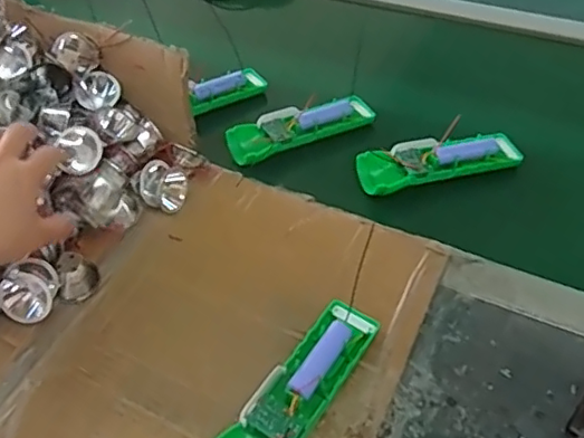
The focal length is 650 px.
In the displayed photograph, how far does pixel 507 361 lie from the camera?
0.514m

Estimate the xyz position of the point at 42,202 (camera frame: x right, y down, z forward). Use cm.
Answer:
(-19.4, -1.4, 49.0)

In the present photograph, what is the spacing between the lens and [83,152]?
0.584m

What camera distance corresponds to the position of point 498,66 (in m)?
1.026

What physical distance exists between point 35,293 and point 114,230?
0.093m

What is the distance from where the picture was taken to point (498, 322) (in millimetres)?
536

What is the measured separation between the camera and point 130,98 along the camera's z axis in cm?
62.5

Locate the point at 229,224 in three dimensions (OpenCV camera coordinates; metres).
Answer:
(-0.059, 0.002, 0.595)

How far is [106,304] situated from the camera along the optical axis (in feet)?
1.782

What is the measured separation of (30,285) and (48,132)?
0.464 feet

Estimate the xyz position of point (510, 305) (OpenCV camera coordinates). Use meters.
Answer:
(0.174, 0.066, 0.542)

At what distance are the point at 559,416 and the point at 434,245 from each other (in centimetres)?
16.0

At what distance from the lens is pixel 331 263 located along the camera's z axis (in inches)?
22.17

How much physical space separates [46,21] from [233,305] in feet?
1.118

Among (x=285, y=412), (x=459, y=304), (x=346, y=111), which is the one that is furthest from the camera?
(x=346, y=111)

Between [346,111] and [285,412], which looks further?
[346,111]

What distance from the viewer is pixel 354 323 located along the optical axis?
509mm

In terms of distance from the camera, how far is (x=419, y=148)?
2.081 ft

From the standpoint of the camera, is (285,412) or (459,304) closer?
(285,412)

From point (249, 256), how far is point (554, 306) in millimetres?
250

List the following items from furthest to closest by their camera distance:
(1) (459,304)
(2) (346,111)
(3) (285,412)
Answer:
(2) (346,111), (1) (459,304), (3) (285,412)

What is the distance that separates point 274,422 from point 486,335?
0.609ft
